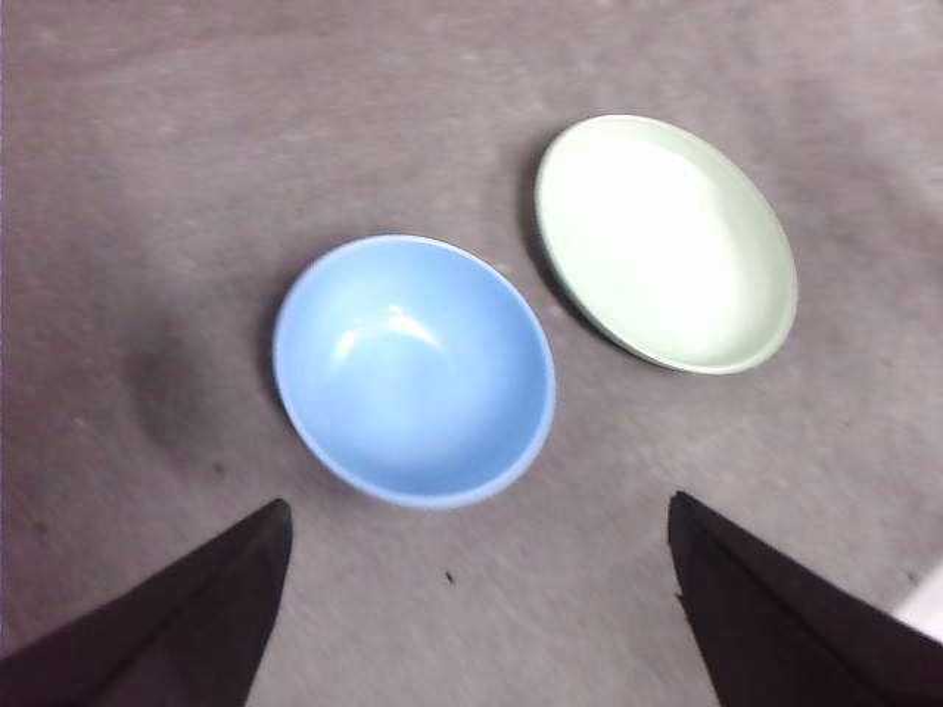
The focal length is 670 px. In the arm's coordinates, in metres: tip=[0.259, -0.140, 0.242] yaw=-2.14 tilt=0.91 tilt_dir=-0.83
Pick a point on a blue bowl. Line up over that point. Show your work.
Blue bowl: pixel (414, 364)
Spot straight below the gripper: (335, 644)
Offset right in the image ≈ 0.026 m
Offset up in the image ≈ 0.140 m
Image right, in the arm's axes = (cos(yaw), sin(yaw)) = (cos(-2.14), sin(-2.14)) = (-0.539, -0.842)
Image up, in the arm's axes = (-sin(yaw), cos(yaw)) = (0.842, -0.539)
Move = offset right × image right + offset up × image up = 0.026 × (-0.539, -0.842) + 0.140 × (0.842, -0.539) = (0.104, -0.097) m
Target = tip + move = (0.259, -0.140) + (0.104, -0.097) = (0.363, -0.237) m
Distance to move = √(0.104² + (-0.097)²) = 0.142 m
Lined up before the move (within 0.02 m)? 0.142 ≥ 0.02, so no
